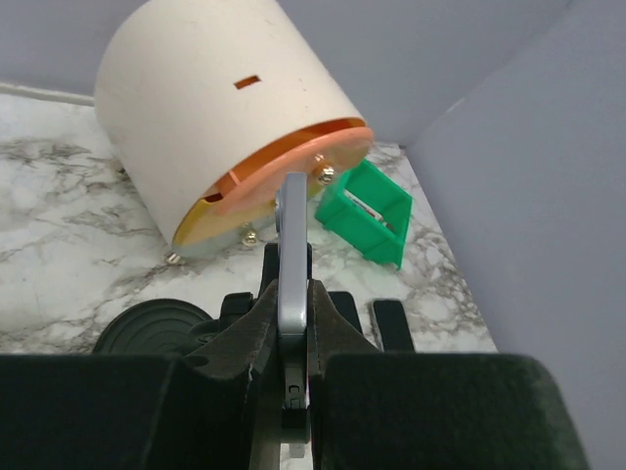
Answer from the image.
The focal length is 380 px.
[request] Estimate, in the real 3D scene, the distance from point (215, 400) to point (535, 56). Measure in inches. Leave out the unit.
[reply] 34.2
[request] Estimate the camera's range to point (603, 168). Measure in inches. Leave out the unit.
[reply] 25.4
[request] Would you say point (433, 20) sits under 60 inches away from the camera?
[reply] Yep.
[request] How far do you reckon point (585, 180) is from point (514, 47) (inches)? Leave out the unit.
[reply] 11.1
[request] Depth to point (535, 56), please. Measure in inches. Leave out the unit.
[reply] 28.0
